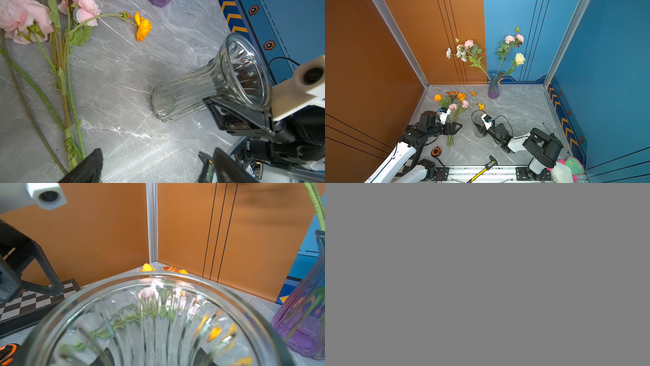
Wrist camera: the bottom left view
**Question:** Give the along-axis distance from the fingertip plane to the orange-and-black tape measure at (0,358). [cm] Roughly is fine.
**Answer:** Roughly 10 centimeters ahead of the tips.

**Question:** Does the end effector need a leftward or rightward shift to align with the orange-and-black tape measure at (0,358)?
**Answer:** I'd say left.

